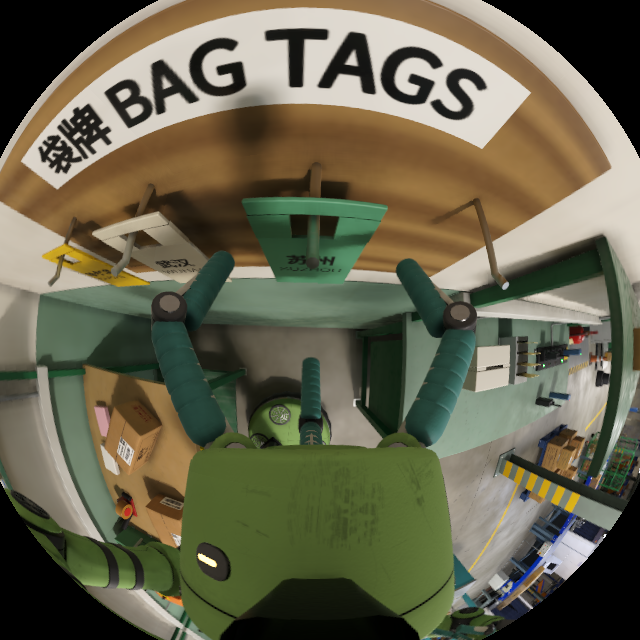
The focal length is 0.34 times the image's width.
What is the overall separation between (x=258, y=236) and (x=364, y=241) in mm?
66

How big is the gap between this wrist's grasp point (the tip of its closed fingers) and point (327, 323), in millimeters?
1109

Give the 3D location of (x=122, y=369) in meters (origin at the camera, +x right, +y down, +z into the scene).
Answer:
(-1.150, 0.288, 0.863)

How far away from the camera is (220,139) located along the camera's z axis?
0.260 ft

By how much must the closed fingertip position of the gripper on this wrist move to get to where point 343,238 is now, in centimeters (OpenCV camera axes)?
(1.8, -3.9, -0.5)

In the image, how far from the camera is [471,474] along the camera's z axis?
1.470 m

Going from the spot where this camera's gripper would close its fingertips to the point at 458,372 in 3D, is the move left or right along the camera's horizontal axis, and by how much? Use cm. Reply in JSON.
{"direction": "right", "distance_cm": 4.8}

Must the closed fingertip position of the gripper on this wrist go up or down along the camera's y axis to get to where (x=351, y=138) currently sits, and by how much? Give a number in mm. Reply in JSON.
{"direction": "up", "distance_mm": 86}

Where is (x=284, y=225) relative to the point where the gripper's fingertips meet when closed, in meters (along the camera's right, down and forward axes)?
(-0.016, -0.042, -0.020)

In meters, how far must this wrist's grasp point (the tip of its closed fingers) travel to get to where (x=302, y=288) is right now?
0.339

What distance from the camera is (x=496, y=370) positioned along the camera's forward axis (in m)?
0.519

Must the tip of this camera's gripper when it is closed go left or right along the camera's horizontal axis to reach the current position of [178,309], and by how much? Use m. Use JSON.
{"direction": "left", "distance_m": 0.046}

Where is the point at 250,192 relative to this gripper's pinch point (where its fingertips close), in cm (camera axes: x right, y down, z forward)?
(-4.6, -8.2, 0.2)

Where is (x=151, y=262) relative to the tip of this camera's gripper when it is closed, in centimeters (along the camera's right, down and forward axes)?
(-14.5, -4.1, 1.6)

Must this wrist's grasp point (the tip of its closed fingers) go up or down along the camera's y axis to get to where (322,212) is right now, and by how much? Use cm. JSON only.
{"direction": "up", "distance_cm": 4.3}

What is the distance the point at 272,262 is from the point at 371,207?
0.098m

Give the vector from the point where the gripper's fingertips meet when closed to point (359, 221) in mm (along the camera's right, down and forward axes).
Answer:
(24, -42, -26)

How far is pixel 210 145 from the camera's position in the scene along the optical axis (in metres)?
0.082

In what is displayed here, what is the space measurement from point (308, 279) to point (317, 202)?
124 millimetres

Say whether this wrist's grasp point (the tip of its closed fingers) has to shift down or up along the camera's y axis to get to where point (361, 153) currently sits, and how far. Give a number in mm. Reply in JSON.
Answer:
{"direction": "up", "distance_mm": 84}
